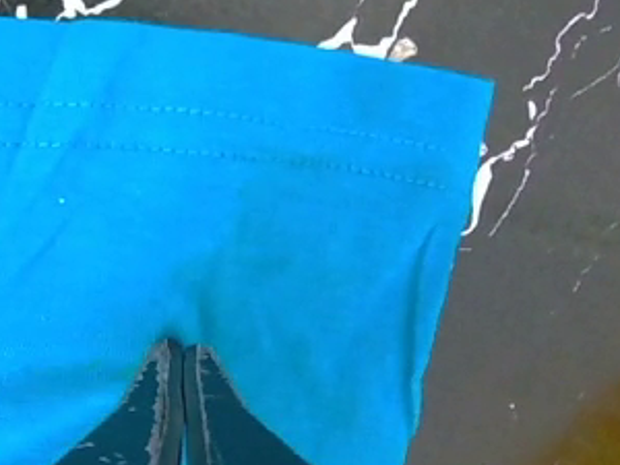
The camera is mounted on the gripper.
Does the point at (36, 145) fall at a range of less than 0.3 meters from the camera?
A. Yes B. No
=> A.
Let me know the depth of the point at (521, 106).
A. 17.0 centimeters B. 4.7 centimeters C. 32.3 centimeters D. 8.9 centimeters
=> A.
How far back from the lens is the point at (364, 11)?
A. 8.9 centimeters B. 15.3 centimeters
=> B.
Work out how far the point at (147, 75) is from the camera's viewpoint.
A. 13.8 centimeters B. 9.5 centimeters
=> A.
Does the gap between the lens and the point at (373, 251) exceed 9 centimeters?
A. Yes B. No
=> A.
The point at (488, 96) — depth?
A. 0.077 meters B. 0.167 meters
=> B.
